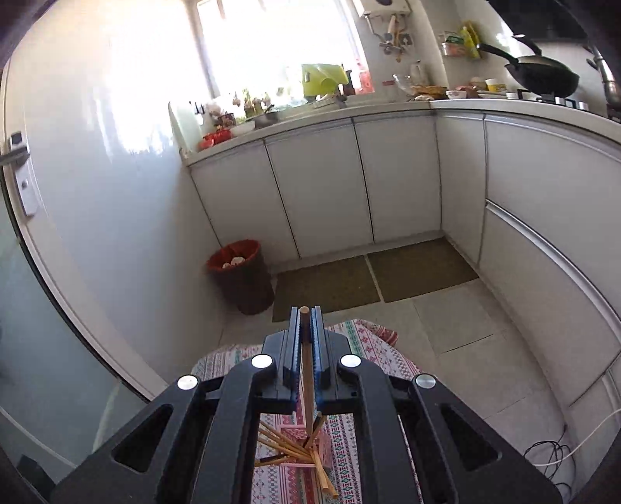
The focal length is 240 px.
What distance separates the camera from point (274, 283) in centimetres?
129.9

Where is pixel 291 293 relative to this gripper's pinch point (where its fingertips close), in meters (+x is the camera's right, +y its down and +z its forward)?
(-0.079, 0.148, 1.065)

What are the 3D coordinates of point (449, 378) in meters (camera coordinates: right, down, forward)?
(0.460, 0.396, 0.599)

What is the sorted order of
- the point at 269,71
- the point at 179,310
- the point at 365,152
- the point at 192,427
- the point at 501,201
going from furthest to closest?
the point at 269,71
the point at 365,152
the point at 179,310
the point at 501,201
the point at 192,427

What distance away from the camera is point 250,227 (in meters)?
1.18

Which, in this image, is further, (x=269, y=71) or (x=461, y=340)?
(x=269, y=71)

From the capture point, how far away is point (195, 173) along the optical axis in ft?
3.36

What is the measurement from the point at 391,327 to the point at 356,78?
149.9 centimetres

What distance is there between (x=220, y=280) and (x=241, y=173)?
1.638 feet

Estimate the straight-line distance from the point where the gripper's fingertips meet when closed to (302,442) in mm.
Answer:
341

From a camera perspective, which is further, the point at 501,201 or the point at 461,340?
the point at 461,340

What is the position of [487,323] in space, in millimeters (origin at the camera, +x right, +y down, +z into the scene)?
(697, 260, 704)

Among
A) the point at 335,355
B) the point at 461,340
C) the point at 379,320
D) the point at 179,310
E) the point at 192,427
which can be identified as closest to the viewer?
the point at 192,427

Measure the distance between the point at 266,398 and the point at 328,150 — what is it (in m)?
1.05

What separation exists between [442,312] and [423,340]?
6.32 inches

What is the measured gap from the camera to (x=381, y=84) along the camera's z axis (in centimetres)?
120.3

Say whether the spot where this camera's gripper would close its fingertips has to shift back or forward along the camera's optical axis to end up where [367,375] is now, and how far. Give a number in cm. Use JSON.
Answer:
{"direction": "back", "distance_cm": 5.8}

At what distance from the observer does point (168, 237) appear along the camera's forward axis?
807 millimetres

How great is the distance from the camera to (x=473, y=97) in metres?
0.78

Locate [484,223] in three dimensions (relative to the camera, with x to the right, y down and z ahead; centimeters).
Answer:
(69.0, -12.9, 73.9)

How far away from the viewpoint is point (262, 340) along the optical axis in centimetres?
97.1

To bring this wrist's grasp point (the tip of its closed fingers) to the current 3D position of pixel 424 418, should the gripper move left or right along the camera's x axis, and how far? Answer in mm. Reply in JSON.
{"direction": "right", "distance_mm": 34}

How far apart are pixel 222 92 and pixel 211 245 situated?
112.2cm

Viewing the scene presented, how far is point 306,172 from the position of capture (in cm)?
103.6

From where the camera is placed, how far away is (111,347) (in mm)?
357

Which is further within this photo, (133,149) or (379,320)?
(379,320)

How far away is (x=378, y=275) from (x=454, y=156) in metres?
0.67
